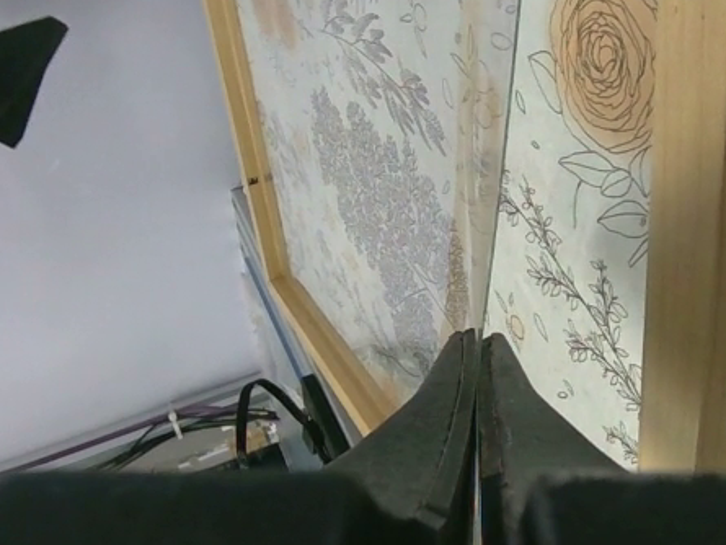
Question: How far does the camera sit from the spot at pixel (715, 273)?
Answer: Somewhere near 100 mm.

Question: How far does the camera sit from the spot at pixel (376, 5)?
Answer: Somewhere near 231 mm.

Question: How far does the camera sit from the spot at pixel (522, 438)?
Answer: Somewhere near 85 mm.

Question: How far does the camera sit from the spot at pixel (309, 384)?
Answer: Somewhere near 544 mm.

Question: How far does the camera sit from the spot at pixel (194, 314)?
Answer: Somewhere near 762 mm.

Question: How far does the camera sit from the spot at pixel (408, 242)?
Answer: Somewhere near 268 mm.

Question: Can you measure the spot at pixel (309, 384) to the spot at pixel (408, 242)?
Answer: 298 mm

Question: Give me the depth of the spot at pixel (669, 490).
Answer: Looks like 31 mm.

